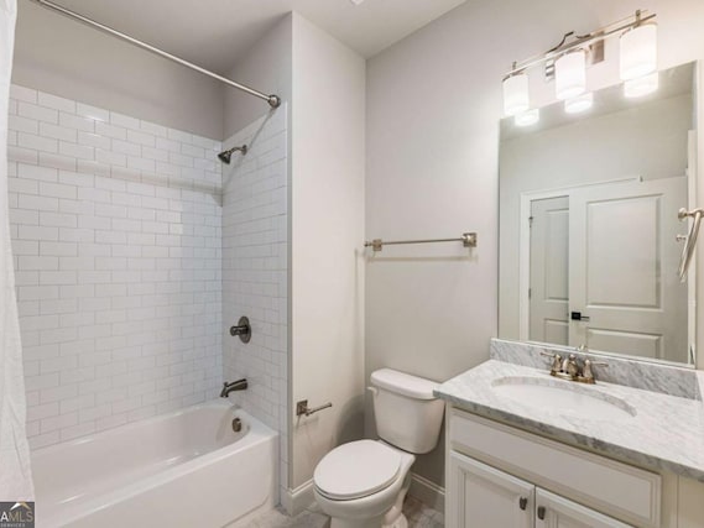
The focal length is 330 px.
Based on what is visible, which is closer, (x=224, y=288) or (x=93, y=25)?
(x=93, y=25)

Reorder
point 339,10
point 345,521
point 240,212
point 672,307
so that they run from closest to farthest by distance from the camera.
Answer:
point 672,307
point 345,521
point 339,10
point 240,212

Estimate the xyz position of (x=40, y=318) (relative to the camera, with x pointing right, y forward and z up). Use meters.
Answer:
(-1.59, 1.70, -0.28)

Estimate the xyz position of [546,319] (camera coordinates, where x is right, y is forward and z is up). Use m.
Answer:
(0.85, 1.47, -0.24)

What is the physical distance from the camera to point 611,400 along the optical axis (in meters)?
1.17

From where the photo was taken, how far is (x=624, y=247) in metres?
1.29

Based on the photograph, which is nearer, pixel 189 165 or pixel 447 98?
pixel 447 98

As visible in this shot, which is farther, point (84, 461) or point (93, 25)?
point (84, 461)

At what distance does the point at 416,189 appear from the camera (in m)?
1.91

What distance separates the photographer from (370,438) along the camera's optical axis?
2134mm

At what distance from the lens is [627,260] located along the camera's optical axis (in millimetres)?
1283

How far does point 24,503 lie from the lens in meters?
0.96

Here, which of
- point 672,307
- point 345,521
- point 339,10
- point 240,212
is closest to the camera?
point 672,307

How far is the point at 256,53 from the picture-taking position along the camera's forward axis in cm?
203

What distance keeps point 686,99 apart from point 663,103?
57 mm

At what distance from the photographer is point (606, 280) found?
133cm

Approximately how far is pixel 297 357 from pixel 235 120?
1.62 metres

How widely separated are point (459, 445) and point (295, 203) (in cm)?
132

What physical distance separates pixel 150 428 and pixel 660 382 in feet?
8.24

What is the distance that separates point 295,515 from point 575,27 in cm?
263

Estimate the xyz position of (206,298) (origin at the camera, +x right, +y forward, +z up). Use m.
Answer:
(-1.01, 2.30, -0.24)

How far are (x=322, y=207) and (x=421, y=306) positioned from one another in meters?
0.79

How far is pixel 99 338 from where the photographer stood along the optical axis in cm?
188
